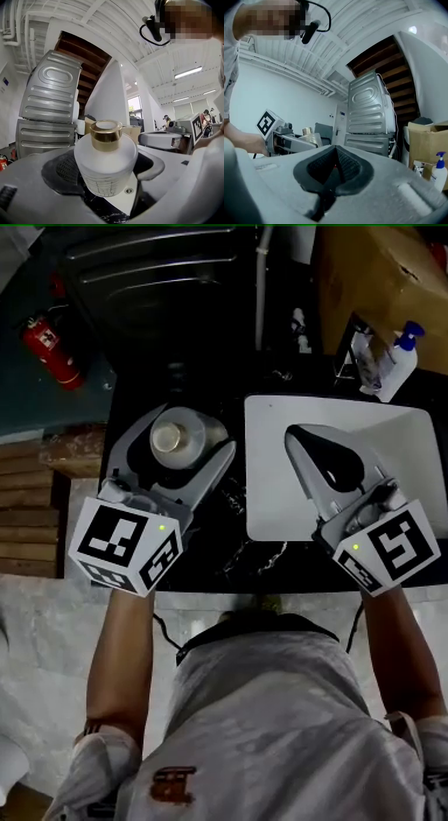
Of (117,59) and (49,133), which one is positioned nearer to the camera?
(49,133)

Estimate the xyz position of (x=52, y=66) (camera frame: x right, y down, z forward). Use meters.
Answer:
(-0.600, -0.482, 0.441)

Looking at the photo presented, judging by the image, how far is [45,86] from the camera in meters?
0.393

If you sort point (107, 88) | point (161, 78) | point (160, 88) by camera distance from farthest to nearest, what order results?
1. point (160, 88)
2. point (161, 78)
3. point (107, 88)

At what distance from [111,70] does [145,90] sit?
1.096 m

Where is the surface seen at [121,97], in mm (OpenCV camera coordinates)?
(173, -271, 1243)

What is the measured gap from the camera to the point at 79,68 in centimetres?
67.4

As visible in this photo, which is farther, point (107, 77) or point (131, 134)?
point (107, 77)

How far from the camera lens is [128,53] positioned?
142.0 centimetres

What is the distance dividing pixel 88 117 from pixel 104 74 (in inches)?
51.40

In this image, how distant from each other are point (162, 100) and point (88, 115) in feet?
17.447

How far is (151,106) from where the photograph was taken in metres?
1.632

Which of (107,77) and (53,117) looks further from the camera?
(107,77)

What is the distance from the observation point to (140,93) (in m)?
1.853

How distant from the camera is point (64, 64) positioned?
0.540 metres

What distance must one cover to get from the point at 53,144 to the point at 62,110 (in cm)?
31.2

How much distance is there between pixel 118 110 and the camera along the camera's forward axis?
124.9 cm

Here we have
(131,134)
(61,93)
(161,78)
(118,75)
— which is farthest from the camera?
(161,78)

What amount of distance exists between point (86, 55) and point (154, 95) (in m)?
3.847

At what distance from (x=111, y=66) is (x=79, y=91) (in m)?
1.151

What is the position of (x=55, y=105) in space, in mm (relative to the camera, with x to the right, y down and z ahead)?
(-486, -60, 450)

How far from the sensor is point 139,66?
1.700 metres

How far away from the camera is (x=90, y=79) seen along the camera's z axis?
1634 mm
